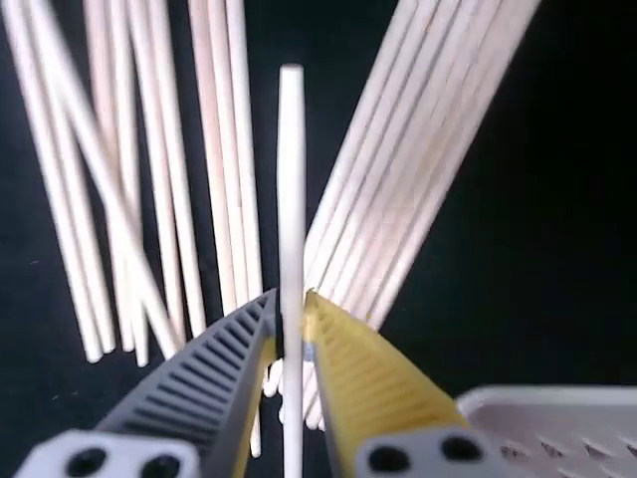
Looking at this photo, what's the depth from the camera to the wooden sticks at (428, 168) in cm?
16.2
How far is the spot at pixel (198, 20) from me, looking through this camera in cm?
14.6
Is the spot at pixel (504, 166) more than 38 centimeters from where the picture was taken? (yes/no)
no
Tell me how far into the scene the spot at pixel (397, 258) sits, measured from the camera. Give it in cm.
17.2
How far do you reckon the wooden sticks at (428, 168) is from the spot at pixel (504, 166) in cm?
2.7
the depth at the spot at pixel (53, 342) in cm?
18.9
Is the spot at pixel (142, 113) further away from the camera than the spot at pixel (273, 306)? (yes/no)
yes
